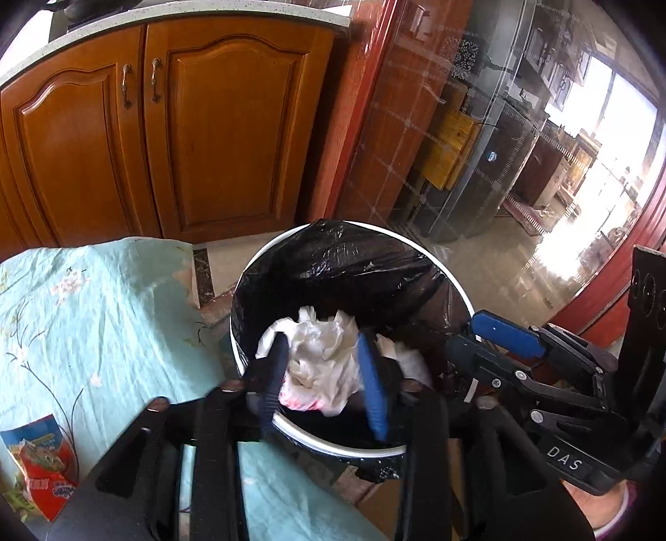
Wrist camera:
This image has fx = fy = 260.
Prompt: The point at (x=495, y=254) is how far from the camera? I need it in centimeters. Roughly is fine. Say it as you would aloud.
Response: Thirty-three centimetres.

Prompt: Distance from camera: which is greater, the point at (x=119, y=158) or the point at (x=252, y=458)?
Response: The point at (x=119, y=158).

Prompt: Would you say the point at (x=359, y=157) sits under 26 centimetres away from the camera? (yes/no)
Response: No.

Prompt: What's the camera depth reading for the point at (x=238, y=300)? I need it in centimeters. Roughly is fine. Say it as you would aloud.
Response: Sixteen centimetres.

